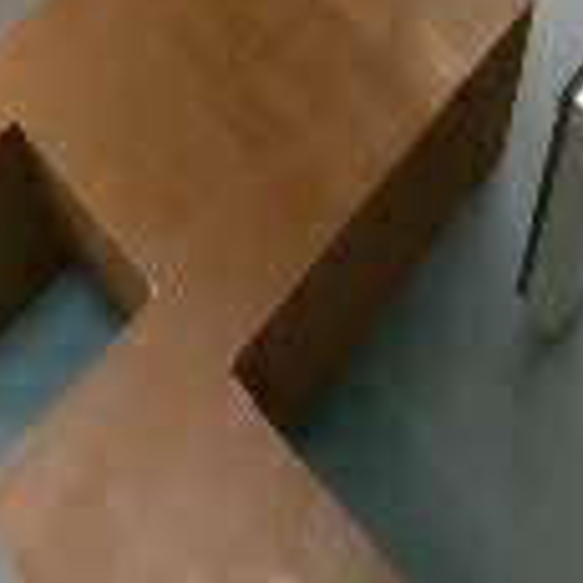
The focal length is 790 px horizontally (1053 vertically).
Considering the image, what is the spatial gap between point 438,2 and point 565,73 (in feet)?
0.15

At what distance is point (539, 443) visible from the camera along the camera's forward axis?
0.13 metres

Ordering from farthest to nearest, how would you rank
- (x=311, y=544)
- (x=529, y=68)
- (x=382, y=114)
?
1. (x=529, y=68)
2. (x=382, y=114)
3. (x=311, y=544)

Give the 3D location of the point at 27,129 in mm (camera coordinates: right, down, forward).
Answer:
(-40, -19, 122)

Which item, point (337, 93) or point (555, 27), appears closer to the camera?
point (337, 93)

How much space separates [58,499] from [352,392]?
0.175ft

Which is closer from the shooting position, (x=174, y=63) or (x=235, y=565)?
(x=235, y=565)

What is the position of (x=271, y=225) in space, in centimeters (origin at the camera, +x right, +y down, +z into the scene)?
(-0.3, -0.7, 11.2)

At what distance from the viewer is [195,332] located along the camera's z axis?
106mm

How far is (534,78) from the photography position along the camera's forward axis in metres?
0.16

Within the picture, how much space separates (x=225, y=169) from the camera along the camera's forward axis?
116mm

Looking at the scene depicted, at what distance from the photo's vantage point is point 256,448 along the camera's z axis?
99 millimetres

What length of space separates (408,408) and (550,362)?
2.6 centimetres

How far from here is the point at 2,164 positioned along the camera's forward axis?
12.5cm

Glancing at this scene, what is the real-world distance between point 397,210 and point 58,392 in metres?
0.06

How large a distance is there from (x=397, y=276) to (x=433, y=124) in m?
0.03

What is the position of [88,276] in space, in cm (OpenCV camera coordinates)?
(-3.7, -0.2, 14.6)

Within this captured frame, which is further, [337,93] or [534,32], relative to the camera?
[534,32]

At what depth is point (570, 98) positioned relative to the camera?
0.353ft

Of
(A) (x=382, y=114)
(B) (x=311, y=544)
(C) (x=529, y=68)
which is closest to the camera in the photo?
(B) (x=311, y=544)

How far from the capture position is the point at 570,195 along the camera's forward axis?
0.385 feet

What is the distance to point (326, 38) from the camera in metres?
0.12
